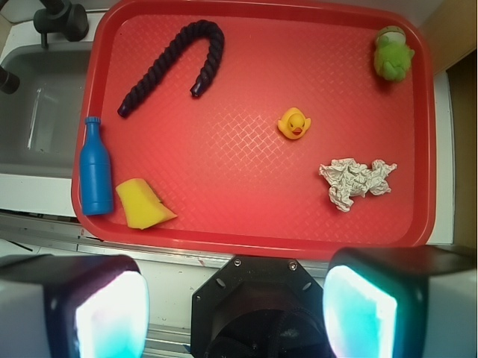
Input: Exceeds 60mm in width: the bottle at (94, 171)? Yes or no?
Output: no
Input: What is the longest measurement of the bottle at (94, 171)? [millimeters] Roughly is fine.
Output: 111
